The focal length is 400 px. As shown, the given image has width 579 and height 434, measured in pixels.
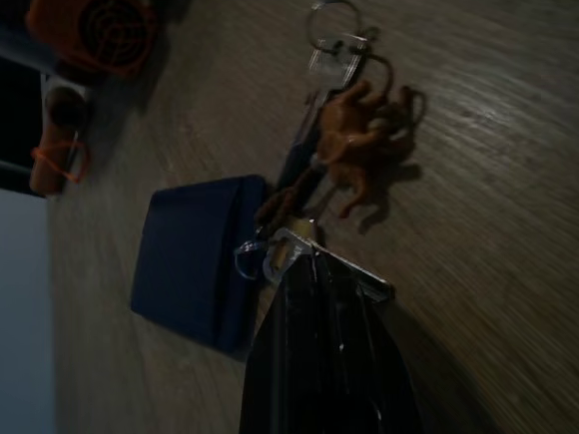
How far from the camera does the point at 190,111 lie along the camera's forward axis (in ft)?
0.83

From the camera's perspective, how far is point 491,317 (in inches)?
3.47

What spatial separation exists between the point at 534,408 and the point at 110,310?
0.975 ft

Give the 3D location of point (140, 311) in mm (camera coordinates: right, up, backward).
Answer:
(-92, -59, -240)

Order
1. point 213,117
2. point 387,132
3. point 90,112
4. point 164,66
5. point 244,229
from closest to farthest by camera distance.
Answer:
1. point 387,132
2. point 244,229
3. point 213,117
4. point 164,66
5. point 90,112

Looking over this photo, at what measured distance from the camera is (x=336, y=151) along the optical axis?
4.49 inches

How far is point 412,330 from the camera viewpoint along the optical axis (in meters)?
0.10

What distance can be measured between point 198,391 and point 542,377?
14.4 centimetres

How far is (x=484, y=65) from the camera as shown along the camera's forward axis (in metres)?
0.10

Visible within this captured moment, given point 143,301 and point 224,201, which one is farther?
point 143,301

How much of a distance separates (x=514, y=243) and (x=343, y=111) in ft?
0.19

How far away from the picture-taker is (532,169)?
0.09 meters

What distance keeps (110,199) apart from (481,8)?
343mm

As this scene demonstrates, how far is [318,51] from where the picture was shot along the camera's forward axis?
0.499 ft

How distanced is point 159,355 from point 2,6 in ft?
1.26

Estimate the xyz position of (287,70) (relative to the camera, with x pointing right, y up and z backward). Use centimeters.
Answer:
(-0.1, 6.4, -17.1)

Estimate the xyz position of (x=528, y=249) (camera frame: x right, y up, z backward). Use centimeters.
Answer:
(5.2, -0.7, -8.5)

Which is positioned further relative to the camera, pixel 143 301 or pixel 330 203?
pixel 143 301

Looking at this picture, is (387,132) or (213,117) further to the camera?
(213,117)

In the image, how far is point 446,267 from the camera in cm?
9.9

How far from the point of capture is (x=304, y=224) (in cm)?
13.8

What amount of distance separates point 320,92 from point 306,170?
0.03 meters

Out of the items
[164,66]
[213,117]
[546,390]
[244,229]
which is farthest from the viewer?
[164,66]
